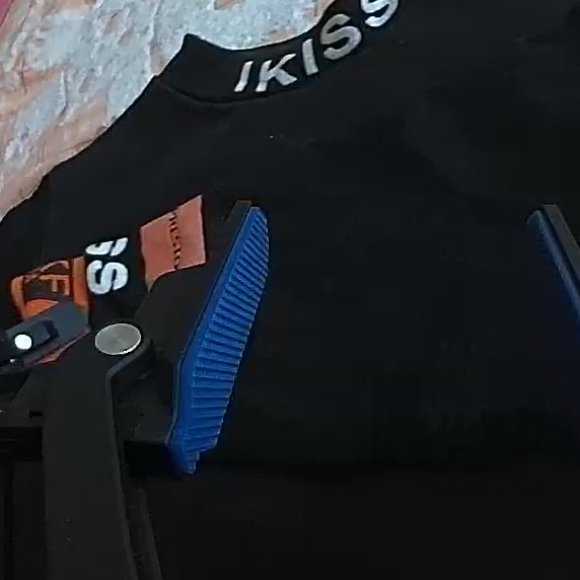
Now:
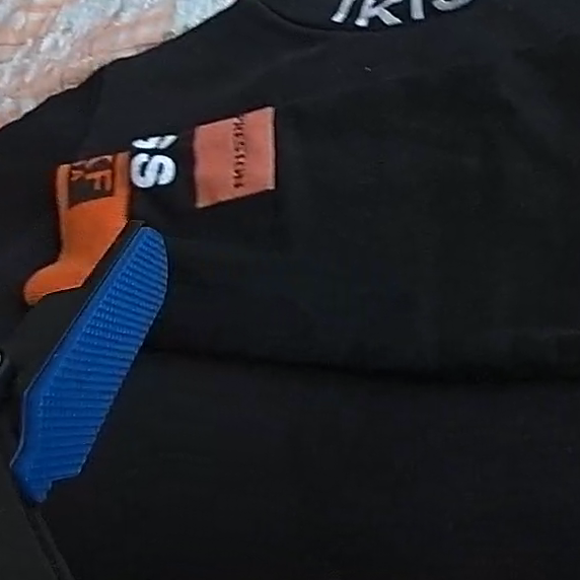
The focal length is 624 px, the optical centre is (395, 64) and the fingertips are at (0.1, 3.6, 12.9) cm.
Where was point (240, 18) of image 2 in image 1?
[153, 103]
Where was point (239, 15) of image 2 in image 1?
[152, 100]
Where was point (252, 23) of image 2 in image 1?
[165, 106]
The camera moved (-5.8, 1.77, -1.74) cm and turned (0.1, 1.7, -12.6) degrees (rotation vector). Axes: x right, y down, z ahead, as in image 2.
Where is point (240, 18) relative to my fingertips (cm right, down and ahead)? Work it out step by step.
Same point in image 1: (153, 103)
Lens distortion: too large to triangulate
Estimated depth ≈ 33.6 cm
Right of the camera ≈ -8.5 cm
Down from the camera ≈ -2.5 cm
Offset = (right, down, depth) - fingertips = (-8.5, -2.5, 33.6) - (0.1, 3.6, 12.9) = (-8.6, -6.1, 20.7) cm
Would the fingertips close on that exact spot? no
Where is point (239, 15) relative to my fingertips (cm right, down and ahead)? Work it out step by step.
Same point in image 1: (152, 100)
Lens distortion: too large to triangulate
Estimated depth ≈ 33.8 cm
Right of the camera ≈ -8.6 cm
Down from the camera ≈ -2.7 cm
Offset = (right, down, depth) - fingertips = (-8.6, -2.7, 33.8) - (0.1, 3.6, 12.9) = (-8.7, -6.3, 20.9) cm
Would the fingertips close on that exact spot? no
